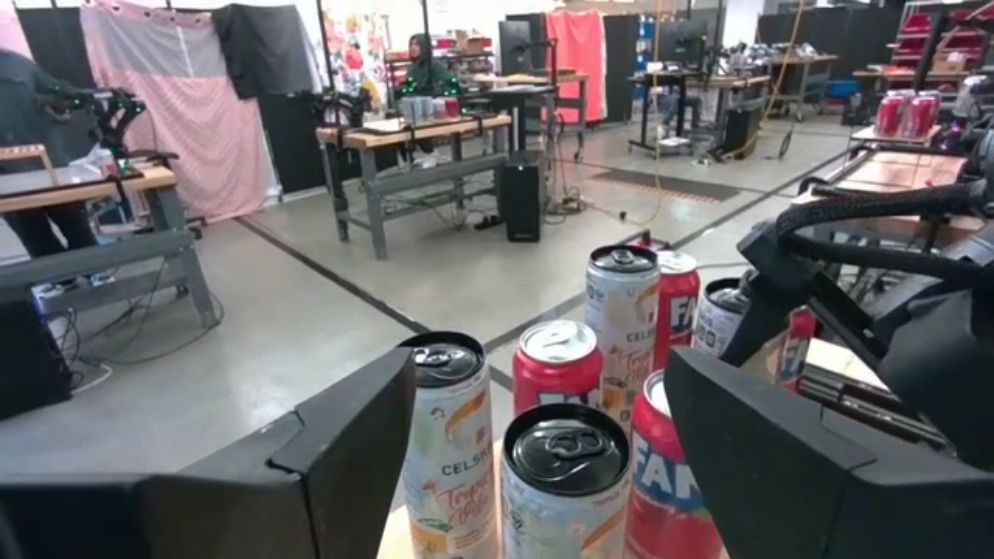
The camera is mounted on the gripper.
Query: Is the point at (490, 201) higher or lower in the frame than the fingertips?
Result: higher
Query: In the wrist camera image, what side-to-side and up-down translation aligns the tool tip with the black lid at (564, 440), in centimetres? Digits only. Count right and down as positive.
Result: 1.7, 8.3
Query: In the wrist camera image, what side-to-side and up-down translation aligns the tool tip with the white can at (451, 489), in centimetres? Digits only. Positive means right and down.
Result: -3.8, 15.0
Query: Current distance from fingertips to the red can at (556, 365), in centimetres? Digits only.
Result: 22.5
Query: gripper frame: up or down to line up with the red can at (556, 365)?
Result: down
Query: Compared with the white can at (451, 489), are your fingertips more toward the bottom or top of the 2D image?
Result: top
